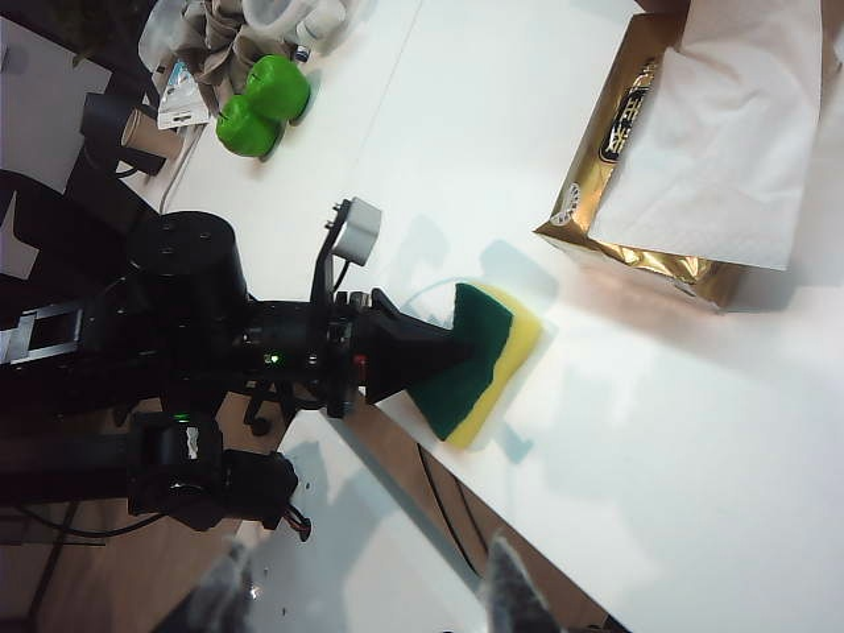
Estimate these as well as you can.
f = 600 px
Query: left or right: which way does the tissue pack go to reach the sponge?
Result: Left
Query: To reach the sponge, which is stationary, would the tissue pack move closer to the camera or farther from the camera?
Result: Farther
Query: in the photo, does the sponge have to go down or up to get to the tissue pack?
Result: Up
